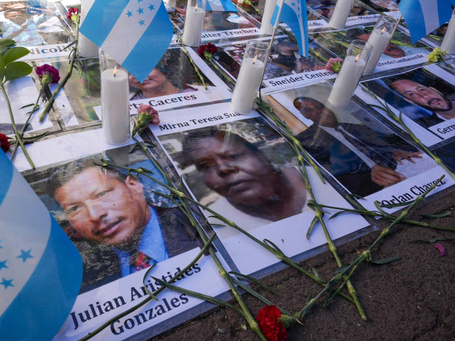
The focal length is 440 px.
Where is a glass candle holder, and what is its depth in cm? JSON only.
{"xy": [114, 100], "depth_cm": 64.1}
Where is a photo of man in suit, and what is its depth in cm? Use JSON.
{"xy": [116, 223], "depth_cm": 56.5}
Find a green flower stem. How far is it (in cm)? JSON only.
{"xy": [229, 224], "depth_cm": 57.3}
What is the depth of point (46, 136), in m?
0.676
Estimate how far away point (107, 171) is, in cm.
63.5
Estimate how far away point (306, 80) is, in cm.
91.3
